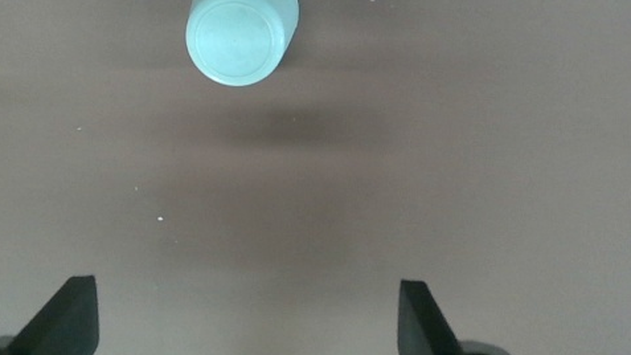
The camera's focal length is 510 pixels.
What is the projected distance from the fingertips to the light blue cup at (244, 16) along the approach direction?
13.0 centimeters
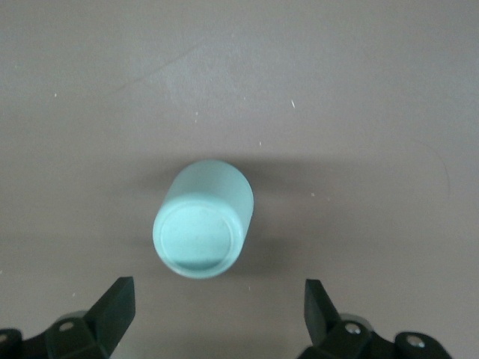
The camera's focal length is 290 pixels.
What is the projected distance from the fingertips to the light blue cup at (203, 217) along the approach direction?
1.1 centimeters
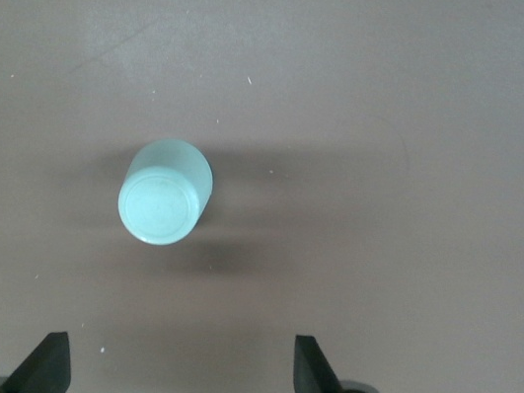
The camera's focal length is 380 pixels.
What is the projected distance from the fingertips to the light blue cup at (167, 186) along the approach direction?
9.9 centimeters
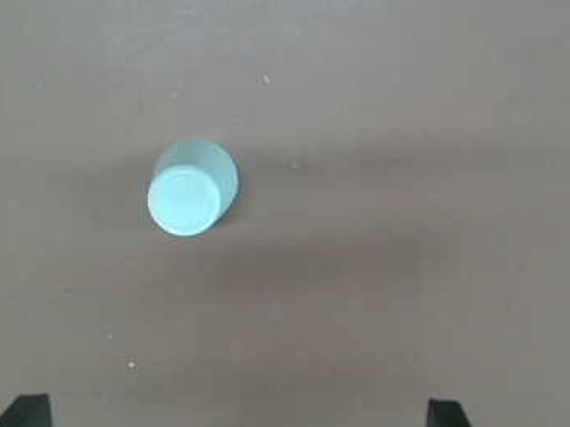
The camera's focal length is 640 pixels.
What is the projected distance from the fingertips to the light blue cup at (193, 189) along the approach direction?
32.9 centimeters
